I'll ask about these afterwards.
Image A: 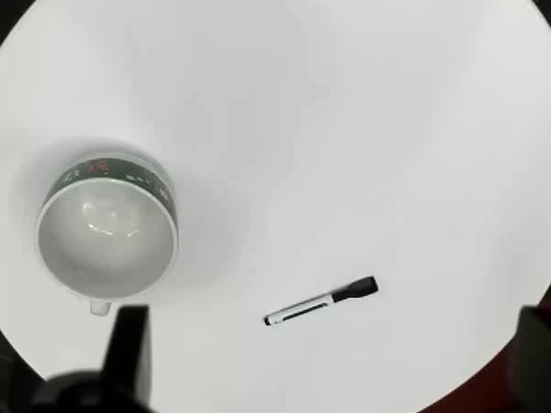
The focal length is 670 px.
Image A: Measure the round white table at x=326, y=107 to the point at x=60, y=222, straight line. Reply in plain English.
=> It comes to 10.3 inches.
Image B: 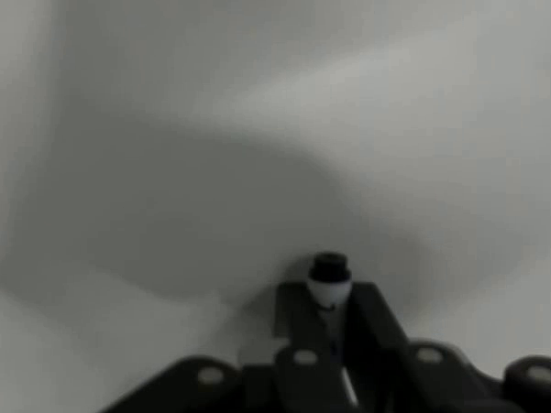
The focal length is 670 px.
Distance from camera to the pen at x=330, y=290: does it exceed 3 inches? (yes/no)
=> yes
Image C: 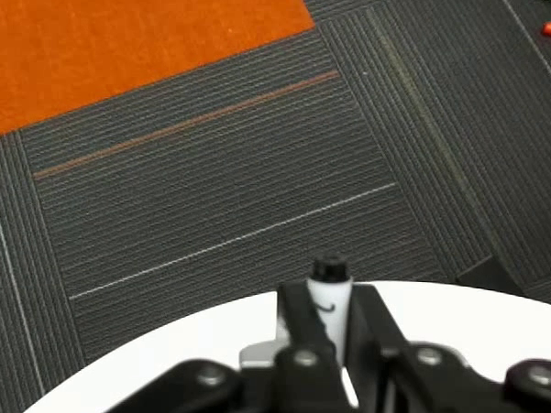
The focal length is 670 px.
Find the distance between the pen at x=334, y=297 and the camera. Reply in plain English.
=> Its depth is about 6.4 inches.
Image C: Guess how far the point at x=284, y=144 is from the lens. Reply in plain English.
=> That's 47.1 inches.
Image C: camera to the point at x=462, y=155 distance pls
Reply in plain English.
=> It's about 47.1 inches away.
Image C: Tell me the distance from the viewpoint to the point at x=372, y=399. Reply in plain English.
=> Around 5.5 inches.
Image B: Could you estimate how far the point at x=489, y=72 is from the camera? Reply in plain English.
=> It's 6.5 inches away.
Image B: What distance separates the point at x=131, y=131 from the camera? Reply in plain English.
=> The point at x=131, y=131 sits about 6.1 inches away.
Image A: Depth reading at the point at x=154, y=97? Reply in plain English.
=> 23.3 inches from the camera.
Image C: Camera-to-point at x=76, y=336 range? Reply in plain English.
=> Approximately 40.8 inches.
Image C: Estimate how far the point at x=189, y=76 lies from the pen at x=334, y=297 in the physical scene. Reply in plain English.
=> About 44.5 inches, straight-line.
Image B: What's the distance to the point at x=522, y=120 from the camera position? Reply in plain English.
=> It's about 6.7 inches away.
